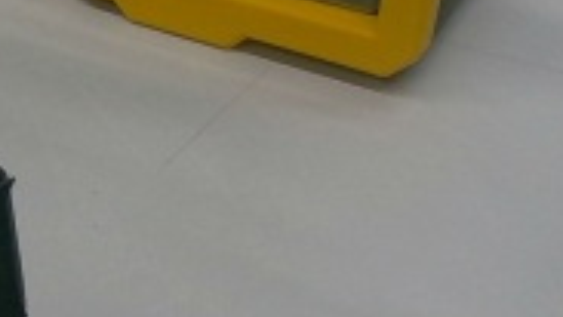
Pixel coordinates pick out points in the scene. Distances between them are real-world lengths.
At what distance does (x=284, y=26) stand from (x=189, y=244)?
10.3cm

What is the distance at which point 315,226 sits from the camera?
0.641 ft

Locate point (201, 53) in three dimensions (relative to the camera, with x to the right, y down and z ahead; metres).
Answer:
(-0.032, -0.042, 0.273)

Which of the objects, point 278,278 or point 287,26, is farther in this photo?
point 287,26

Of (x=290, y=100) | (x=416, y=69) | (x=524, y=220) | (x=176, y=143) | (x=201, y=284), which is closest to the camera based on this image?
(x=201, y=284)

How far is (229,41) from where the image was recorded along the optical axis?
10.63 inches

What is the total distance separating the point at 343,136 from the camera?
0.759 feet

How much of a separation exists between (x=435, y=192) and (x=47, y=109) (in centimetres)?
13.6

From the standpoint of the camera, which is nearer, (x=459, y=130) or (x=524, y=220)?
(x=524, y=220)

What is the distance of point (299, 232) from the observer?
0.635ft

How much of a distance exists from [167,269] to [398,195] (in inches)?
2.98

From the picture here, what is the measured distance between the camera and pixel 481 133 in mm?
238

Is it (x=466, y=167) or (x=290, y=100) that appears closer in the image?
(x=466, y=167)

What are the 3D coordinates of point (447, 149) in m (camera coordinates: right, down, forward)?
(0.057, -0.003, 0.229)

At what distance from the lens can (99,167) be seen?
0.212 meters

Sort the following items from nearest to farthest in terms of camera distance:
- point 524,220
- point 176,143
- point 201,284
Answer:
point 201,284 < point 524,220 < point 176,143

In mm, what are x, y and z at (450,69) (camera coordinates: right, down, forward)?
(69, -36, 272)

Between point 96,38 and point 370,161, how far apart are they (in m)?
0.130

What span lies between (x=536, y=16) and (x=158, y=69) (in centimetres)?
18.1

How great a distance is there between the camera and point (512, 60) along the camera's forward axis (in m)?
0.281

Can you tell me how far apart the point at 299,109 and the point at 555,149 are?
0.091 m

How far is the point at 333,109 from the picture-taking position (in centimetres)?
24.5

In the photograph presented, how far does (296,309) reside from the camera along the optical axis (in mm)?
171
